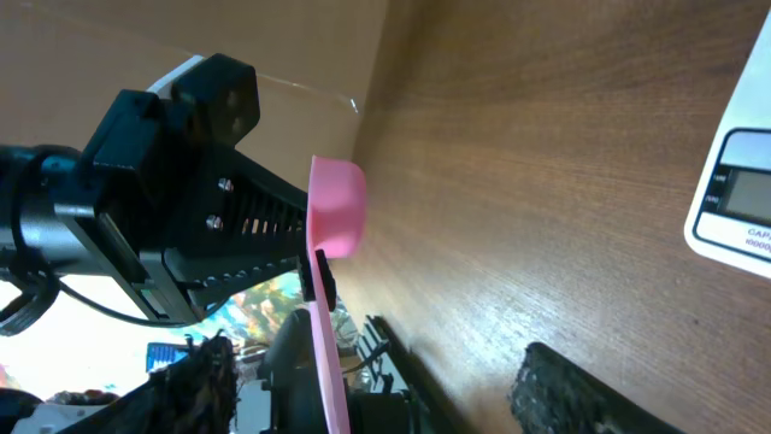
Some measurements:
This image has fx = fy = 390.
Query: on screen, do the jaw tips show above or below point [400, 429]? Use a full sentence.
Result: The jaw tips appear above point [400, 429] in the image.
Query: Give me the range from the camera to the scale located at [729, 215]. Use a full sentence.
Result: The z-distance from the camera to the scale is 185 millimetres.
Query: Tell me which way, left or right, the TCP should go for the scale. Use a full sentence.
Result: In the photo, the scale is found to the right of the gripper.
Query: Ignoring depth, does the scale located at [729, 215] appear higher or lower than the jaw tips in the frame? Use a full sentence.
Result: In the frame, the scale located at [729, 215] appears higher than the jaw tips.
